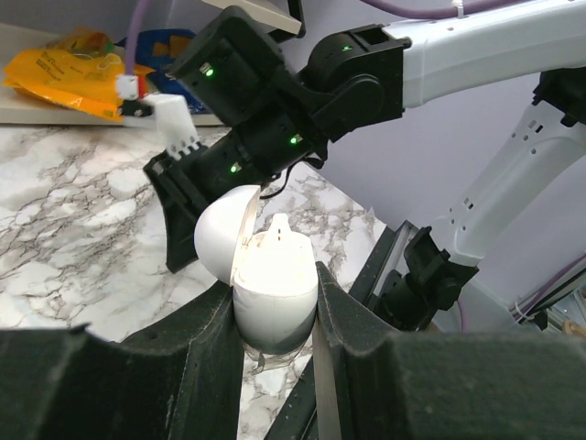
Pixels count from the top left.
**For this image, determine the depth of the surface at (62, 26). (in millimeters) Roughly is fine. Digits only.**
668

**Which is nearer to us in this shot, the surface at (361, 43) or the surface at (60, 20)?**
surface at (361, 43)

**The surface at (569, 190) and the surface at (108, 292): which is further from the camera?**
surface at (569, 190)

